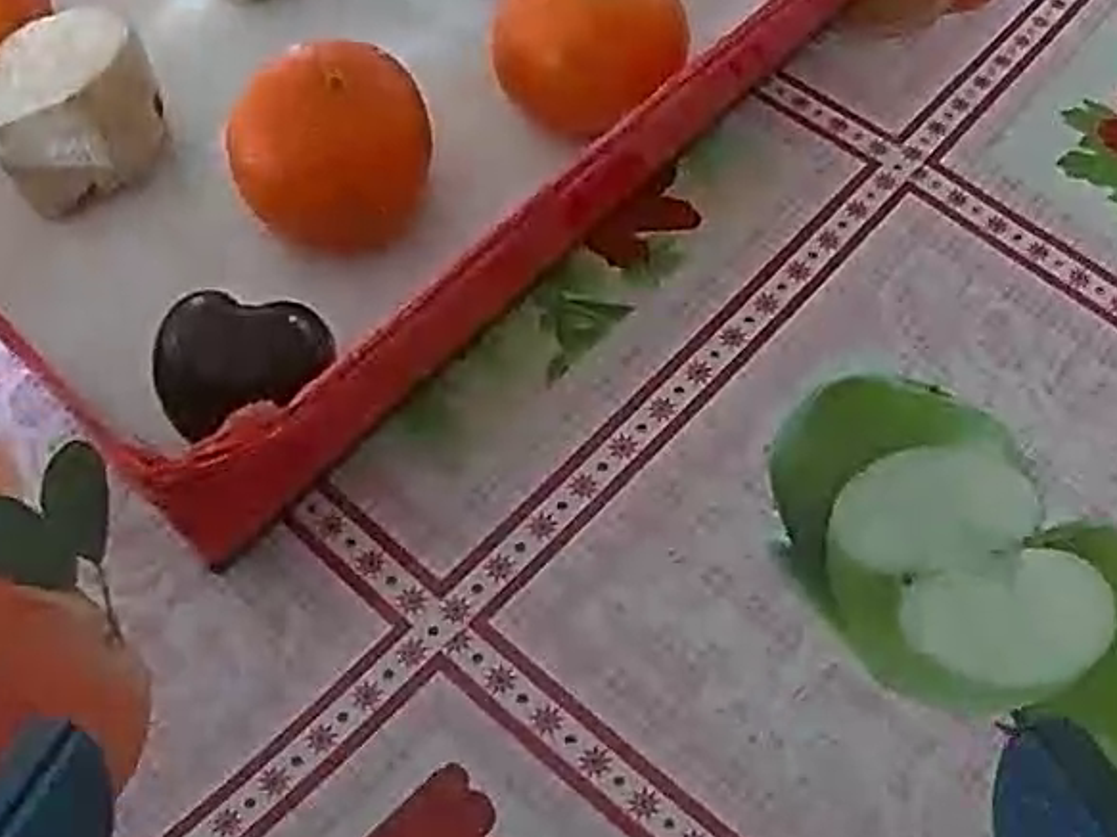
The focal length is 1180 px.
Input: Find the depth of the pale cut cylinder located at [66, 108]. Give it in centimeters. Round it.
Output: That's 19 cm.
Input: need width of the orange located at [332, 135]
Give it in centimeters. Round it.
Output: 4 cm or so.
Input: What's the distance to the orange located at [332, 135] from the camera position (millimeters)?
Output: It's about 187 mm away.
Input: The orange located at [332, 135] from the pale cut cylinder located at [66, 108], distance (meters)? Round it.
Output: That's roughly 0.05 m.
